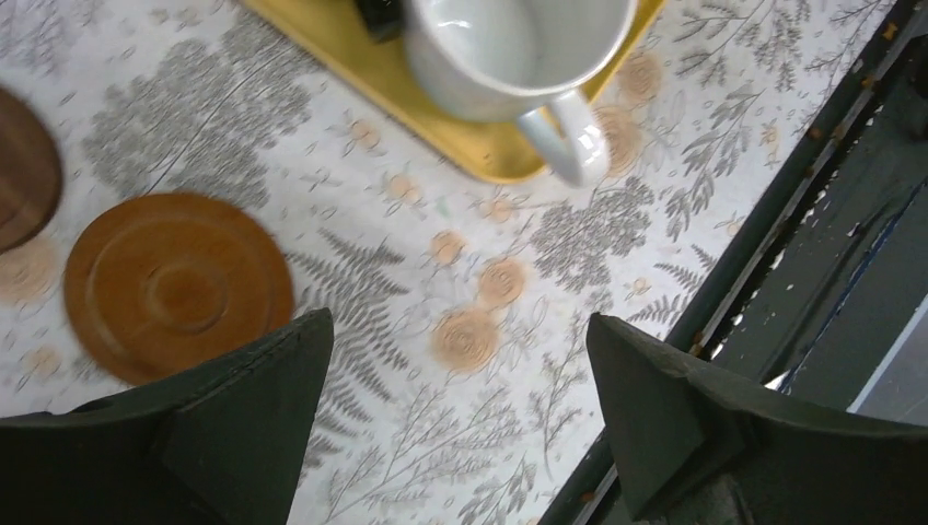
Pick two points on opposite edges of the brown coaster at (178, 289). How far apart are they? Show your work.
True span: about 10.5 cm
Edge pixels: (71, 320), (270, 237)
Apparent span = sqrt((270 - 71)^2 + (320 - 237)^2) = 216 px
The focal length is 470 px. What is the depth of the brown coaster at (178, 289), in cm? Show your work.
Depth = focal length * true span / apparent span = 470 * 10.5 / 216 = 22.8 cm
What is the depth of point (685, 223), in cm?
29.8
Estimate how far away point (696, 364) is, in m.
0.10
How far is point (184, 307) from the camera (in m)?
0.25
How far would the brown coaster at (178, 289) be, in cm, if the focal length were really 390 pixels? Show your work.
Depth = focal length * true span / apparent span = 390 * 10.5 / 216 = 19.0 cm
